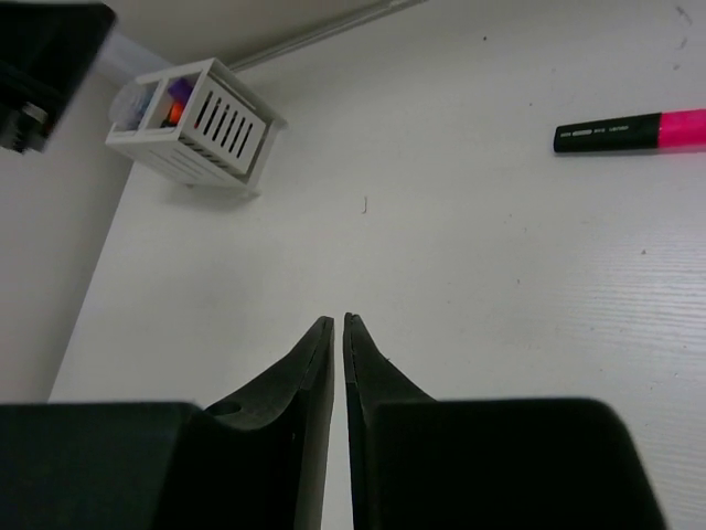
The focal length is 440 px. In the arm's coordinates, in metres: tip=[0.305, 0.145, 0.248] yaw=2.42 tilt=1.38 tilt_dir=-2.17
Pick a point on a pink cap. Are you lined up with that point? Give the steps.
Pink cap: pixel (682, 129)
Where the gripper would land, going straight down: (518, 409)
Error right in the image ~ 0.151 m
Error up in the image ~ 0.170 m
Image right, in the arm's axes = (cos(yaw), sin(yaw)) = (cos(2.42), sin(2.42)) = (-0.751, 0.661)
Image up, in the arm's axes = (-sin(yaw), cos(yaw)) = (-0.661, -0.751)
Move = error right * image right + error up * image up = 0.151 * (-0.751, 0.661) + 0.170 * (-0.661, -0.751) = (-0.226, -0.028) m
Goal = tip + move = (0.305, 0.145) + (-0.226, -0.028) = (0.079, 0.117) m
Length of the move = sqrt((-0.226)**2 + (-0.028)**2) = 0.228 m
Lined up (within 0.02 m)? 0.228 >= 0.02, so no
